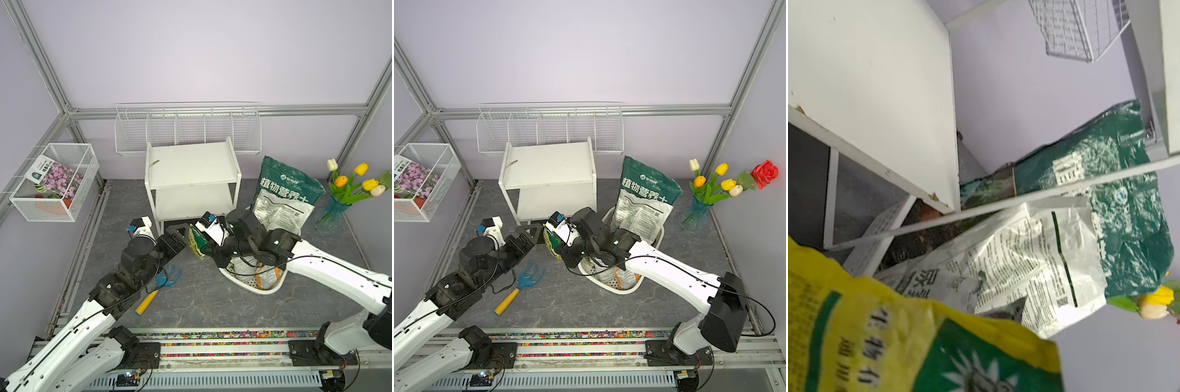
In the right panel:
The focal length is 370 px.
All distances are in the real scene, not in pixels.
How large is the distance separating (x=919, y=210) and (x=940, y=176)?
0.475ft

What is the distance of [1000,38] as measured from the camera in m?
0.650

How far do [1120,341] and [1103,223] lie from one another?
0.362 metres

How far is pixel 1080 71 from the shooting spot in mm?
730

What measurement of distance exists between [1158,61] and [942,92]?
200mm

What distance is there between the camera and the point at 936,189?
0.299 m

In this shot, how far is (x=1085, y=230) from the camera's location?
0.408 m

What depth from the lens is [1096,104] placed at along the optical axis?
802 mm

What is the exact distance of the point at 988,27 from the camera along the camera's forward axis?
632 millimetres

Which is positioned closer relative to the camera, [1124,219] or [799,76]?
[799,76]

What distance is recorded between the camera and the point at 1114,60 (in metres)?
0.717

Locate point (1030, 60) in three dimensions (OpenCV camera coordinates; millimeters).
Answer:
(77, -227, 694)

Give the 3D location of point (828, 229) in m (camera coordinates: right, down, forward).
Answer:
(-0.172, 0.035, 0.388)

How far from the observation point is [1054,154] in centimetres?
42.6

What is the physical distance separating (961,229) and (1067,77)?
0.430 m

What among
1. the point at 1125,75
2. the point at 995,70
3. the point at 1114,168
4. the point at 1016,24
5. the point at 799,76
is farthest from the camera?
the point at 1125,75

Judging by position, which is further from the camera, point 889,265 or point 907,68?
point 889,265

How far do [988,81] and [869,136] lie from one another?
0.524m

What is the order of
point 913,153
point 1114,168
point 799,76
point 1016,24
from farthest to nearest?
point 1016,24, point 1114,168, point 913,153, point 799,76

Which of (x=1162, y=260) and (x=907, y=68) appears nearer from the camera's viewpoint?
(x=907, y=68)

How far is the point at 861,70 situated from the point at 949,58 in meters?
0.165

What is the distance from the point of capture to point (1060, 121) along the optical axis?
2.728ft

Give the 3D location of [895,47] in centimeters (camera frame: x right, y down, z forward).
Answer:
(-7.1, -11.0, 29.1)
